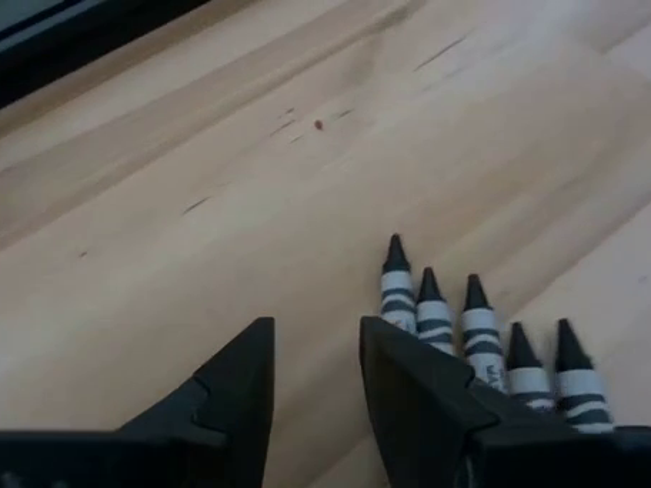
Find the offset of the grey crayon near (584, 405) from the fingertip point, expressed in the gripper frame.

The fingertips need to go 5.7 centimetres to the right, 1.0 centimetres down and 1.1 centimetres back.

